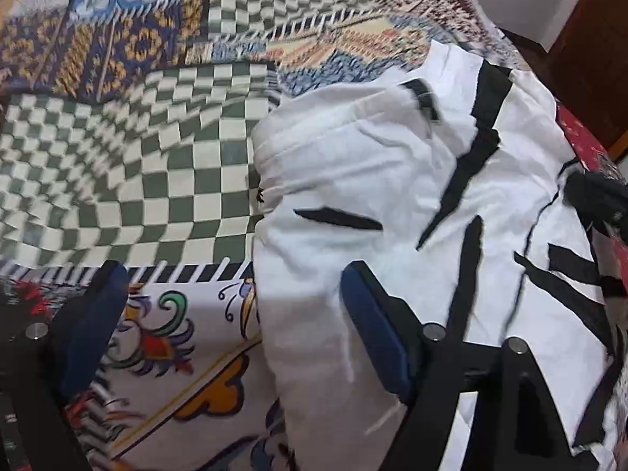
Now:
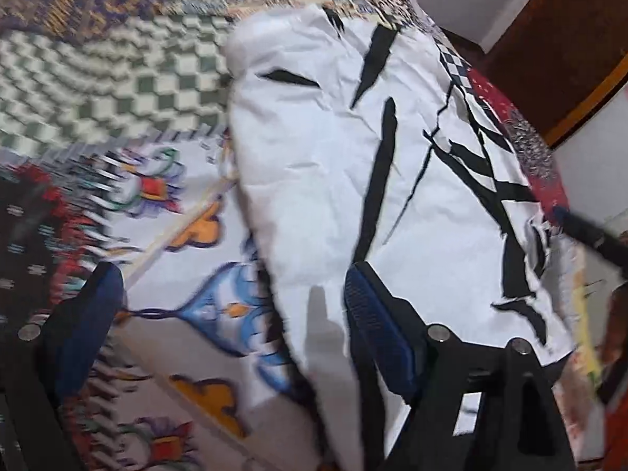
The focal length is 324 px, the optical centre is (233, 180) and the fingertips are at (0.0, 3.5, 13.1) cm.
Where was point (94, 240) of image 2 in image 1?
[93, 396]
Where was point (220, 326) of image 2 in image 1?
out of view
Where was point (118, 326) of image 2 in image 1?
out of view
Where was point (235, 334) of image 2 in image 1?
out of view
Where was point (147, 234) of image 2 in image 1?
[151, 398]
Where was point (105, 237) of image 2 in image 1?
[105, 393]
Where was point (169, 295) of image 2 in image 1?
[175, 462]
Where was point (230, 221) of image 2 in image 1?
[250, 387]
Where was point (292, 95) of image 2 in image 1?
[343, 241]
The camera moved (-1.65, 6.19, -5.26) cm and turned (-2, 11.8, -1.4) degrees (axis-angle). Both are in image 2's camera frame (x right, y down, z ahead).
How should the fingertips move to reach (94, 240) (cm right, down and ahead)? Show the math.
Match in image 1: (93, 396)
Lens distortion: too large to triangulate
Estimated depth: about 15.6 cm
Right of the camera: about -7.3 cm
Down from the camera: about 3.1 cm
From the fingertips = (right, down, depth) - fingertips = (-7.3, 3.1, 15.6) - (0.0, 3.5, 13.1) = (-7.3, -0.4, 2.5) cm
Between the fingers? no
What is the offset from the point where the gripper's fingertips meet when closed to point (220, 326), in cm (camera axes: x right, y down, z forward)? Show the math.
Match in image 1: out of view, so can't triangulate
Estimated depth: about 14.1 cm
Right of the camera: about -0.6 cm
Down from the camera: about 6.8 cm
From the fingertips = (right, down, depth) - fingertips = (-0.6, 6.8, 14.1) - (0.0, 3.5, 13.1) = (-0.6, 3.3, 1.0) cm
Between the fingers? no
